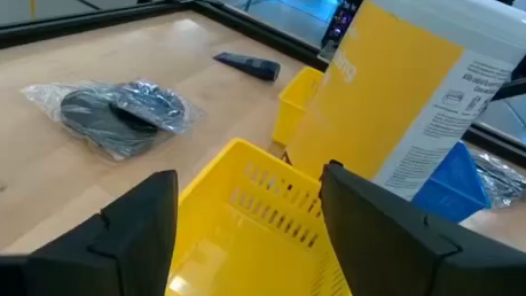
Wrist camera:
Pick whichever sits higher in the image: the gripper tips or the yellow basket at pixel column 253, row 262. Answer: The gripper tips
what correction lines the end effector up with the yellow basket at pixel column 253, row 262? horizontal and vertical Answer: Right by 2 cm and down by 14 cm
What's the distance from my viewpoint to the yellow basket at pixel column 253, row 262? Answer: 27 cm
